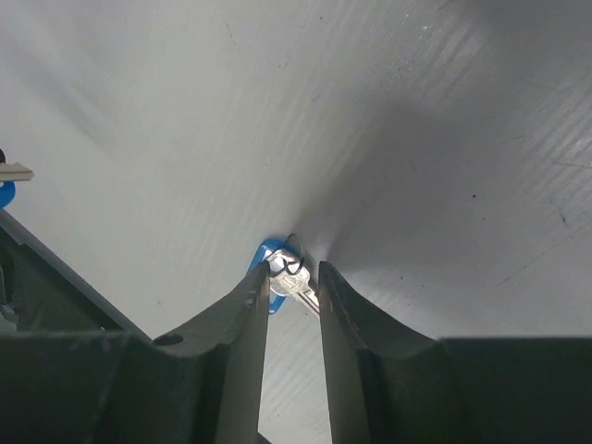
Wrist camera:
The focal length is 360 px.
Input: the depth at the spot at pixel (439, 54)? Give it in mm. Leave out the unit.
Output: 104
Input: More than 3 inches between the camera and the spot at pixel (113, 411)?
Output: No
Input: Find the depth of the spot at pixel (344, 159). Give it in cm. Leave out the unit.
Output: 13.1
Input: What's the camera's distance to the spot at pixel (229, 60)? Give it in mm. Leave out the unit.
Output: 134
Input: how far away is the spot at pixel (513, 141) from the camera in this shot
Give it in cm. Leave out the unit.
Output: 10.5
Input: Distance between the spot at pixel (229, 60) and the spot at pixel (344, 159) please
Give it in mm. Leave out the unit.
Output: 57
